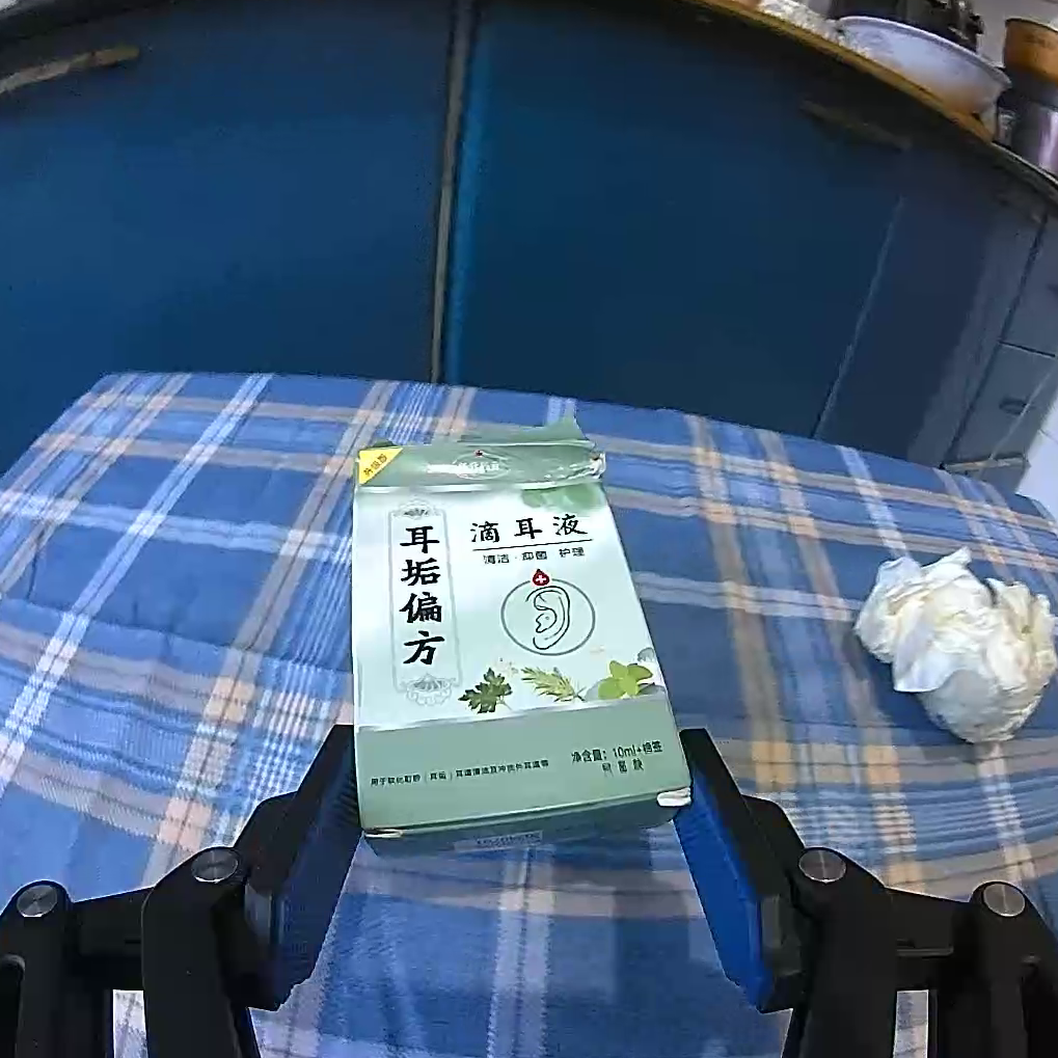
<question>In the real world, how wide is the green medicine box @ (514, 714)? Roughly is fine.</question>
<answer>5 centimetres</answer>
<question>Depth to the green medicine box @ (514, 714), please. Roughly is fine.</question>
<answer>11 centimetres</answer>
